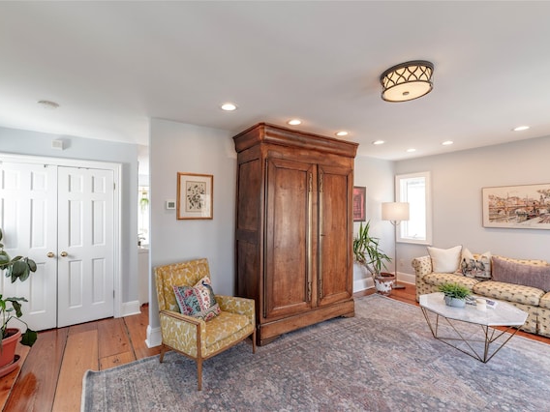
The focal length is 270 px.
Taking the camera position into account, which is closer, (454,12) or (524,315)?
(454,12)

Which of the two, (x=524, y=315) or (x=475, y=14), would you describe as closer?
(x=475, y=14)

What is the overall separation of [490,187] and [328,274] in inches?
117

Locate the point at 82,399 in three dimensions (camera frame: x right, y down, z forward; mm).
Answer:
(-1436, 1448, 1958)

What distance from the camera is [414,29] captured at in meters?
1.45

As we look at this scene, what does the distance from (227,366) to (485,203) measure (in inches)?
173

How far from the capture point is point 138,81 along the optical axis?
2.01 metres

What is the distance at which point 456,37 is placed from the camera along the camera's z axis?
4.99ft

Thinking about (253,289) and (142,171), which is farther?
(142,171)

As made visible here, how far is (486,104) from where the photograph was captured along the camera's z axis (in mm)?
2548

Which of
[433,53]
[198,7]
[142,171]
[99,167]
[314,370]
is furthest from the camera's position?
[142,171]

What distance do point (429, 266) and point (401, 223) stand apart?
4.39 ft

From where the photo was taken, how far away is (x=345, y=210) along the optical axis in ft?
11.8

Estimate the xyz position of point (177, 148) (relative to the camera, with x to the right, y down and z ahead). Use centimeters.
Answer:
(-108, -64, 294)

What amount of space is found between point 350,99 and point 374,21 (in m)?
1.00

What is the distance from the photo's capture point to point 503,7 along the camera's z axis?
1303 millimetres

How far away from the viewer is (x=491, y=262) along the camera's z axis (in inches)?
152

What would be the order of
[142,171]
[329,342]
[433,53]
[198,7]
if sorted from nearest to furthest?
[198,7], [433,53], [329,342], [142,171]

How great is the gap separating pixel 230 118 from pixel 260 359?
243cm

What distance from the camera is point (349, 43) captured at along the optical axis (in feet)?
5.12

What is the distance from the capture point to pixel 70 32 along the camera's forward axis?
1.42m

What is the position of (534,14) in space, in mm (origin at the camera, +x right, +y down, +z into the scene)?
(1286, -947, 1363)

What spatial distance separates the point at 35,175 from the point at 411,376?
4.45 metres
